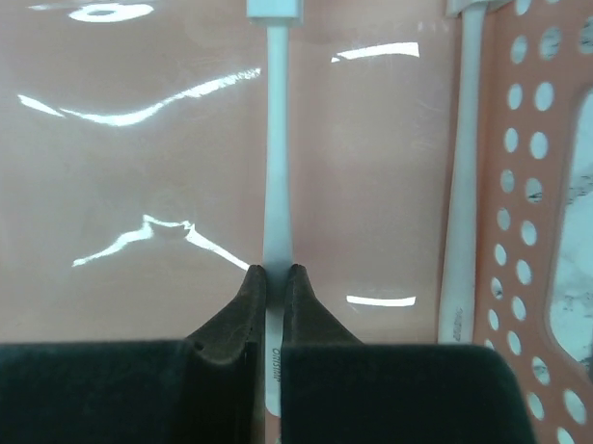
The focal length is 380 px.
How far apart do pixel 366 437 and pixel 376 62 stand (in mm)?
140

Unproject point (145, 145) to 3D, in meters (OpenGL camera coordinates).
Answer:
(-0.062, 0.031, -0.156)

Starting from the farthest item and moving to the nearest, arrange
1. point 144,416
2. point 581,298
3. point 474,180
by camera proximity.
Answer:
point 581,298 > point 474,180 > point 144,416

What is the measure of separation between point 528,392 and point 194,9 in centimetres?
18.6

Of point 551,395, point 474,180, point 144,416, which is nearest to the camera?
point 144,416

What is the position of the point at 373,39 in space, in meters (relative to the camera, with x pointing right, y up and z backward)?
(0.029, 0.068, -0.141)

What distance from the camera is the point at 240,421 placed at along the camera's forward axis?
2.32 inches

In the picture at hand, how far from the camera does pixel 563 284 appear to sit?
173 mm

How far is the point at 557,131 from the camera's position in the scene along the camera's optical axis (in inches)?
4.26

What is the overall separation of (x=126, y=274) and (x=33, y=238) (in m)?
0.045

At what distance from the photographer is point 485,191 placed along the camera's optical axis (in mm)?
150

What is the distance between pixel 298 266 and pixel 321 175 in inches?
1.57

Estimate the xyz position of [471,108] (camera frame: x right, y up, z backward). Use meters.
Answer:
(0.065, 0.043, -0.141)

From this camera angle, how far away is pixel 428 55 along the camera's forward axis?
0.141 metres

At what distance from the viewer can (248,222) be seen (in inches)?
6.49

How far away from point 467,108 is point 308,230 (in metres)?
0.079

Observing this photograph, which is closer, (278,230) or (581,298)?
(278,230)

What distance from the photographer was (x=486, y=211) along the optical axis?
0.151 meters

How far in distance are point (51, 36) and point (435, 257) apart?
7.04 inches

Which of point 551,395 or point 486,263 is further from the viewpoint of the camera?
point 486,263

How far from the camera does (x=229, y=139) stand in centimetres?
15.4

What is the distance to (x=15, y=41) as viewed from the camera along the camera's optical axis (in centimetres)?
14.4

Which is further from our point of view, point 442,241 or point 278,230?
point 442,241
